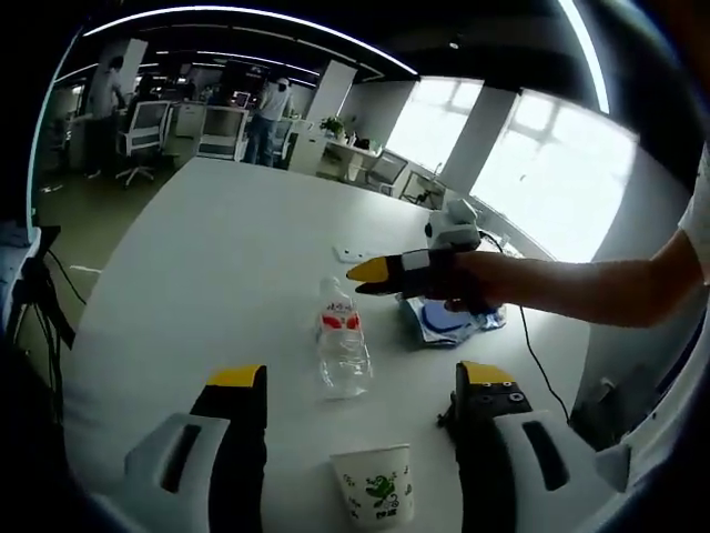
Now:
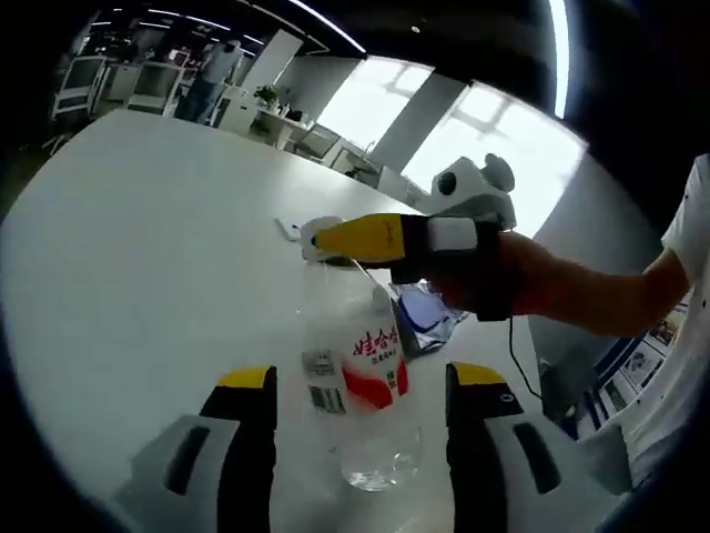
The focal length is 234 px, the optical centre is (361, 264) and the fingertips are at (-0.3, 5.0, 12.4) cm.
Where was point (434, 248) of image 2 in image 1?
[405, 270]
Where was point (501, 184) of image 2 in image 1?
[466, 220]
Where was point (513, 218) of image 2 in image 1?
[473, 241]
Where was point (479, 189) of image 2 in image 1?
[440, 230]
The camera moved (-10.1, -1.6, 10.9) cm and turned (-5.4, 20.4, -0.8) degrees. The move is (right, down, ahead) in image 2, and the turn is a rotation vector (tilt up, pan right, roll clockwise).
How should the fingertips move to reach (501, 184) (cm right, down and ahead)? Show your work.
Match in image 1: (466, 220)
Lens distortion: too large to triangulate
Depth by eye ≈ 17.8 cm
Right of the camera ≈ 12.9 cm
Down from the camera ≈ -7.4 cm
Offset = (right, down, depth) − fingertips = (12.9, -7.4, 17.8) − (-0.3, 5.0, 12.4) = (13.2, -12.4, 5.4) cm
If I closed now, would that point be between the fingertips? no
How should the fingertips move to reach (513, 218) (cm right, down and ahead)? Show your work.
Match in image 1: (473, 241)
Lens distortion: too large to triangulate
Depth by eye ≈ 18.0 cm
Right of the camera ≈ 14.0 cm
Down from the camera ≈ -4.3 cm
Offset = (right, down, depth) − fingertips = (14.0, -4.3, 18.0) − (-0.3, 5.0, 12.4) = (14.3, -9.3, 5.6) cm
If I closed now, would that point be between the fingertips? no
